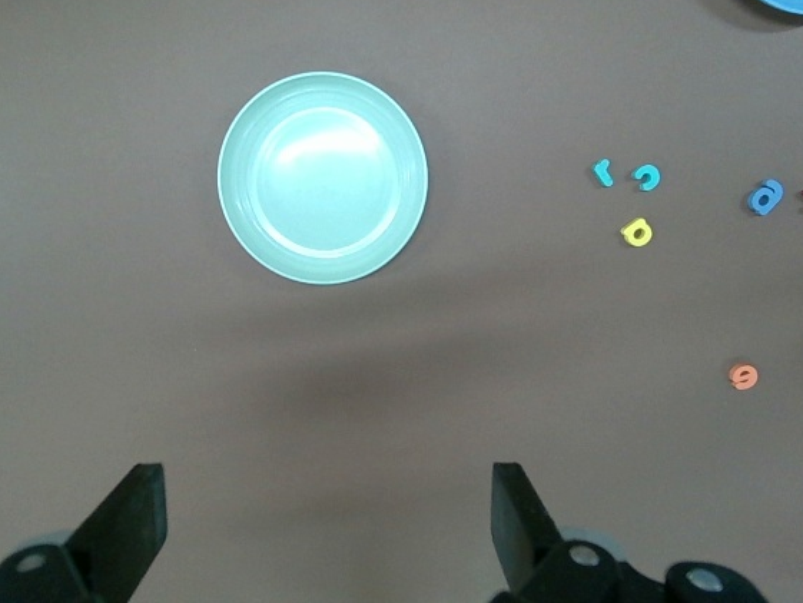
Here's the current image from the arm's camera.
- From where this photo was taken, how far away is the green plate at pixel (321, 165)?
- It's about 0.535 meters away.
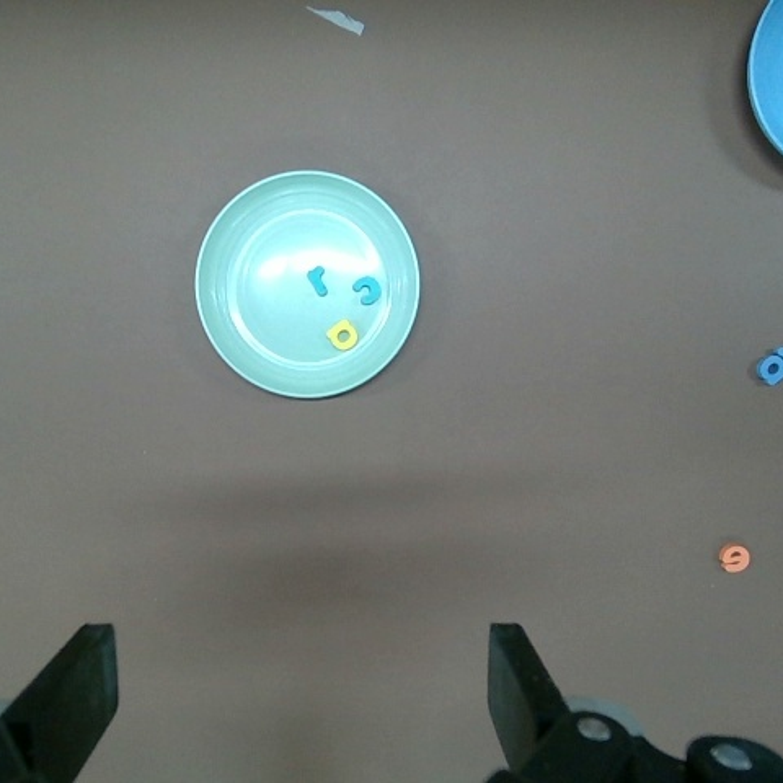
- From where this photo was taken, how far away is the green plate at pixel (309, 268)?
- It's about 0.571 meters away.
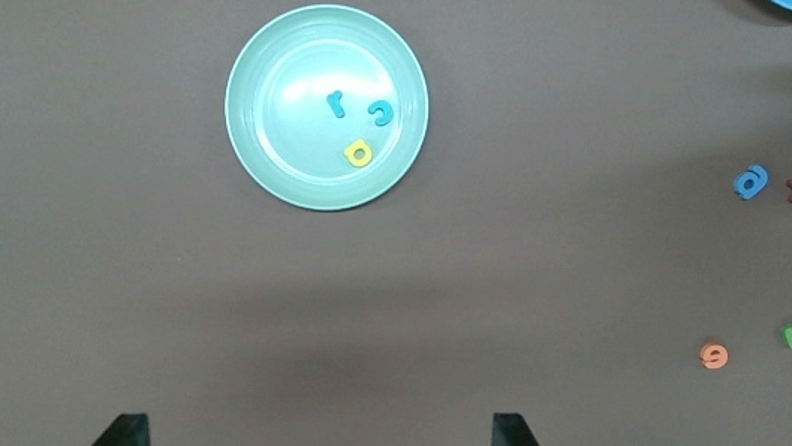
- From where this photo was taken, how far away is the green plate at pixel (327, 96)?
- It's about 0.579 meters away.
